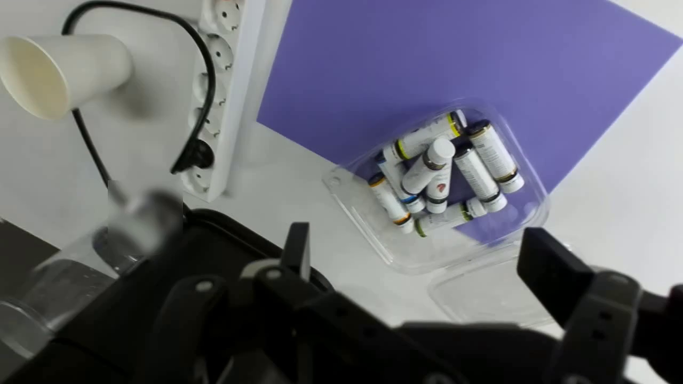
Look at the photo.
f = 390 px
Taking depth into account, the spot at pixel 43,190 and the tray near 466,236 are six hundred ninety-four millimetres apart.
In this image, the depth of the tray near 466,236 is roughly four hundred sixty-three millimetres.
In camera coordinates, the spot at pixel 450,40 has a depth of three hundred seventy-four millimetres.
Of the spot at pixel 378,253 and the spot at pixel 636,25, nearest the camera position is the spot at pixel 636,25.
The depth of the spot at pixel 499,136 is three hundred eighty-nine millimetres.
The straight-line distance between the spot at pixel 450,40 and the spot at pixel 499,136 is one hundred five millimetres.
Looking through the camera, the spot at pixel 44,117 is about four hundred thirty-nine millimetres away.
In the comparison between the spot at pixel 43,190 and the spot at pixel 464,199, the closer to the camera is the spot at pixel 464,199.
